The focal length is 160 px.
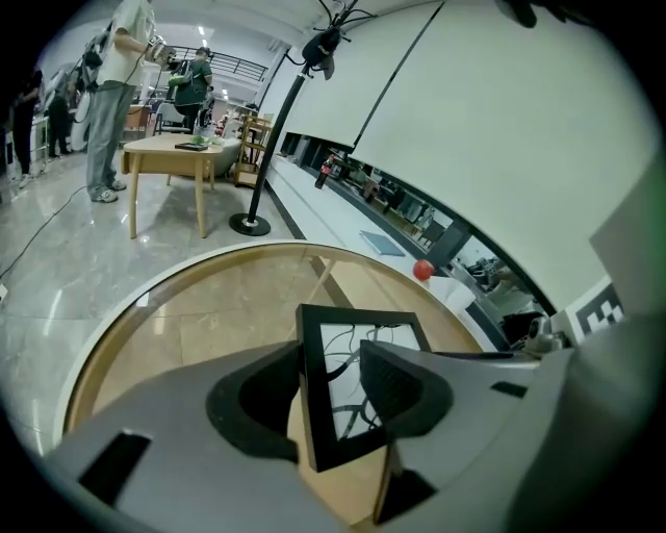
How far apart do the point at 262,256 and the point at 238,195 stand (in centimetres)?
154.1

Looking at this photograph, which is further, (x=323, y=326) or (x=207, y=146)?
(x=207, y=146)

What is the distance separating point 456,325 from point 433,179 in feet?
2.03

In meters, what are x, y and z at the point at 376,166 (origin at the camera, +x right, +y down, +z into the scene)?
(0.252, -0.580, 0.813)

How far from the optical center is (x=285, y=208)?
4.221ft

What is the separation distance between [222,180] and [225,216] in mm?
862

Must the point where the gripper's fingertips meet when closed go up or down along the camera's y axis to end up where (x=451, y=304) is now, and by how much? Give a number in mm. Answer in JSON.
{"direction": "down", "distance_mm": 81}

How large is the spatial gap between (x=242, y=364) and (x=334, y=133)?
59.29 inches

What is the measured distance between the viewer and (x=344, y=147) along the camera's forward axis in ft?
3.71

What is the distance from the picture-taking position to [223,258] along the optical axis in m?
0.16

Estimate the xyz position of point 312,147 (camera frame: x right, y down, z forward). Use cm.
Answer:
(-22.5, -131.2, 150.1)

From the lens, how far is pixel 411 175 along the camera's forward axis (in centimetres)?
66.1

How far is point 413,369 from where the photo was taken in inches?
2.39

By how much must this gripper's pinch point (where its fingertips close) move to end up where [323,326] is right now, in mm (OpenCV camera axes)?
(-16, -6, 7)

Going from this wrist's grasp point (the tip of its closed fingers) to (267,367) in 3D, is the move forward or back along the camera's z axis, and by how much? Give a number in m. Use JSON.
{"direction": "back", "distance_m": 0.043}

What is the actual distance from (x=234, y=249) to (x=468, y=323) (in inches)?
31.59

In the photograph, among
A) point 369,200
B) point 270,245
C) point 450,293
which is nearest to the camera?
point 270,245

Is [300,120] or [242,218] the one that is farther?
[300,120]

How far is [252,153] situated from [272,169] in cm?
56.7

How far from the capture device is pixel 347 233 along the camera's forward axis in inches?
27.29

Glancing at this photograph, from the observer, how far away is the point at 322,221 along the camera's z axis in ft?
2.86

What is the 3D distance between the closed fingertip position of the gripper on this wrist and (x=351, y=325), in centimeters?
1.9

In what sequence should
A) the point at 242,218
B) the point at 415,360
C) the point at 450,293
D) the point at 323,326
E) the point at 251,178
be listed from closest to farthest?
the point at 415,360
the point at 323,326
the point at 450,293
the point at 242,218
the point at 251,178

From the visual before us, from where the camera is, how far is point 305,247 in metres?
0.26

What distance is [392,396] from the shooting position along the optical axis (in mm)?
65

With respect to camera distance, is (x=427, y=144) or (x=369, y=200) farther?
(x=369, y=200)

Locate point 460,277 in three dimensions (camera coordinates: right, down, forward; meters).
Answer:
(0.750, 0.071, 0.777)
